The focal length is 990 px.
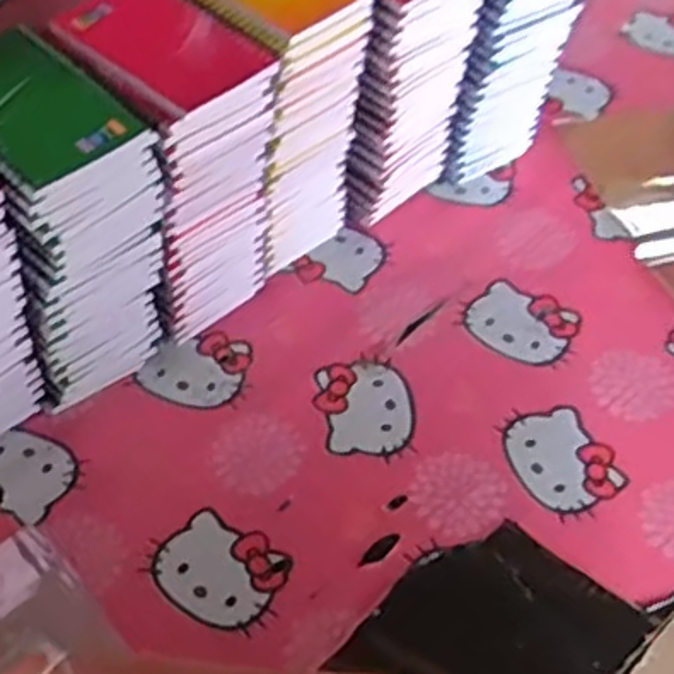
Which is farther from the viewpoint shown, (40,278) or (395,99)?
(395,99)

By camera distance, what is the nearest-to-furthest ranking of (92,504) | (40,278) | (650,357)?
1. (40,278)
2. (92,504)
3. (650,357)

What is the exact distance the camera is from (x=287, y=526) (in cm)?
66.1

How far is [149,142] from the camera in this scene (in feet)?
1.889

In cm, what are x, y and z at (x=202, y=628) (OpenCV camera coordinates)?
(-8.4, 18.3, 60.5)

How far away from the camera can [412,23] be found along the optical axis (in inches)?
28.05

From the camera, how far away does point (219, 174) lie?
0.663m

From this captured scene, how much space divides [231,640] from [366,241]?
370 millimetres

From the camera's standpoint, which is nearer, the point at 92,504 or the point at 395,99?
the point at 92,504

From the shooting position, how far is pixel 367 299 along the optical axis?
81.5 cm

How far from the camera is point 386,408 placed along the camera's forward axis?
0.741 meters

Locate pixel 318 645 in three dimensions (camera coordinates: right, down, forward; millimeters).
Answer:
(-12, 193, 611)

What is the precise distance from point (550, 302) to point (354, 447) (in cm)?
22.4

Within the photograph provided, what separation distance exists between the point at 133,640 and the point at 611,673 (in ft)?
0.978

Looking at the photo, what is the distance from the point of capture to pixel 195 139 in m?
0.615

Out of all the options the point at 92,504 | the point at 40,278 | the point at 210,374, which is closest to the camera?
the point at 40,278

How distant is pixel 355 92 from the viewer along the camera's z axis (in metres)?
0.750

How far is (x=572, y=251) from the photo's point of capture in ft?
2.859

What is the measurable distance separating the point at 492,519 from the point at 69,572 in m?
0.287

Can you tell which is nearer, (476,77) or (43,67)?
(43,67)

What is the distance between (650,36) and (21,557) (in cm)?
83.9

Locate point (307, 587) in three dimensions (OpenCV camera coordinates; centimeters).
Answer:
(-1.9, 16.3, 63.6)

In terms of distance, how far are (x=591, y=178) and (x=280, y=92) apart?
38.9cm
